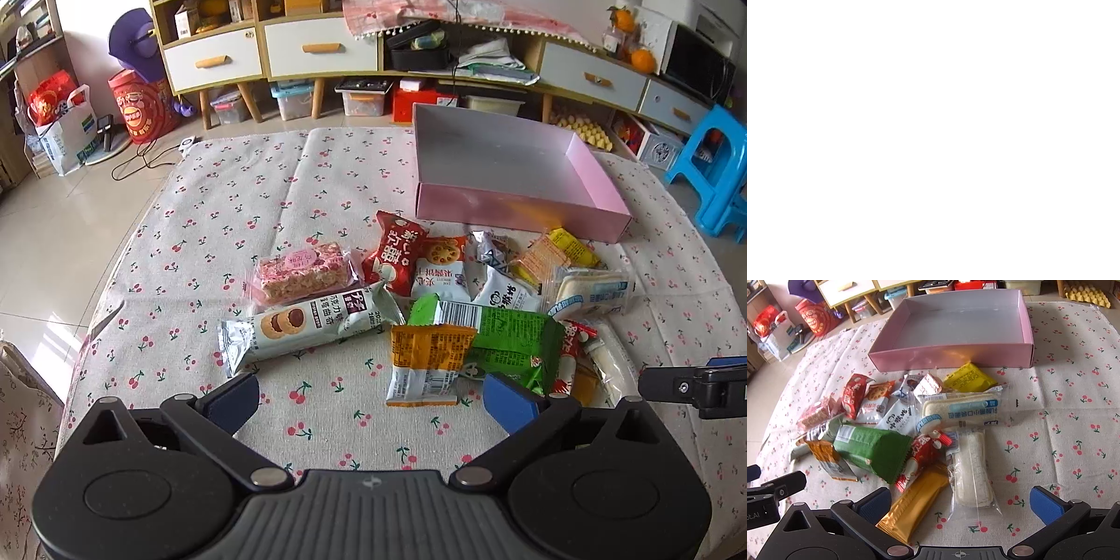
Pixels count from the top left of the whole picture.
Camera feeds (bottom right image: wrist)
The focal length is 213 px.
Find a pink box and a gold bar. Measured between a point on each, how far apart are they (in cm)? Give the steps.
Pink box: pixel (955, 355), depth ≈ 28.6 cm
Gold bar: pixel (918, 500), depth ≈ 21.4 cm
Difference in the image plane ≈ 18.6 cm
Depth difference = 28.6 - 21.4 = 7.2 cm
Straight-line distance = sqrt(difference in the image plane^2 + depth difference^2) = sqrt(18.6^2 + 7.2^2) = 19.9 cm
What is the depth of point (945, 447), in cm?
23.3
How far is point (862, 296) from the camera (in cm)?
101.5
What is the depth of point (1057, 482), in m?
0.208
